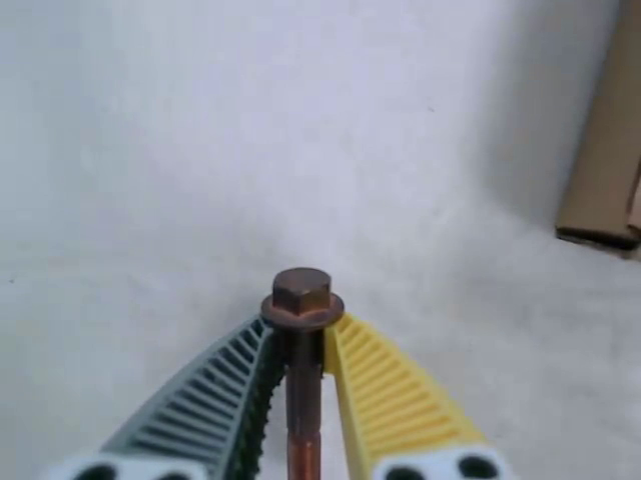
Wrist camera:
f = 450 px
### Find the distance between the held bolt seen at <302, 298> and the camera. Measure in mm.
110 millimeters

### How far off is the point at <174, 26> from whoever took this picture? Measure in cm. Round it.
16 centimeters

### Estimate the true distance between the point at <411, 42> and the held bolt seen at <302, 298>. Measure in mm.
95 millimeters

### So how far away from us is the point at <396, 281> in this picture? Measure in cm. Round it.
15 centimeters

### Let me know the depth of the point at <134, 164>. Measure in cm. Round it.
16 centimeters

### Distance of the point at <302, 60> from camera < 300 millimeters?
yes

